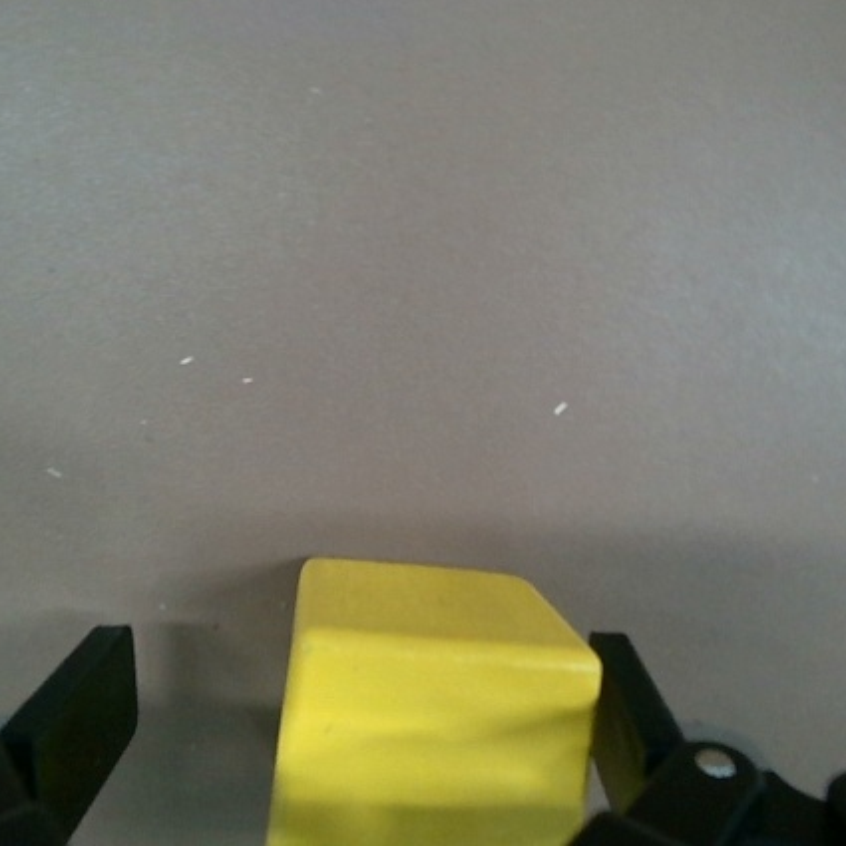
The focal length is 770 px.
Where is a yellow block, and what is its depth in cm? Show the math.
Position in the image: (442, 691)
Edge pixels: (285, 698), (590, 732)
Apparent size = √((590 − 285)² + (732 − 698)²) = 307 px
Real size ≈ 4.7 cm
Depth = focal length × real size ÷ apparent size = 770 × 4.7 ÷ 307 = 11.8 cm
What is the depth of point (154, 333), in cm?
15.8
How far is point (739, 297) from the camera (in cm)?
17.3
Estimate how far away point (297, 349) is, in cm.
16.2
